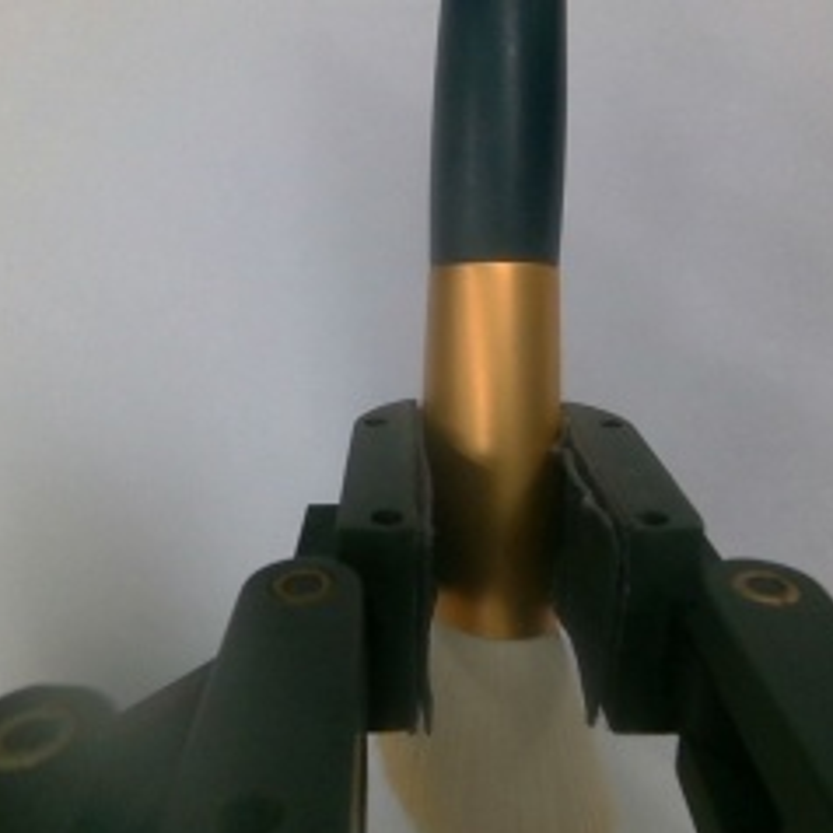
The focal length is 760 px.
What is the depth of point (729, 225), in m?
0.17
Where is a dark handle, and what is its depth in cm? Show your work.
Location: (498, 61)
Edge pixels: (435, 133), (561, 133)
Size in pixels = 561 - 435 = 126 px
Actual size ≈ 1.3 cm
Depth = focal length · actual size / size in pixels = 760 · 1.3 / 126 = 7.8 cm
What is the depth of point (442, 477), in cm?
8.3
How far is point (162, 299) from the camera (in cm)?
18.4
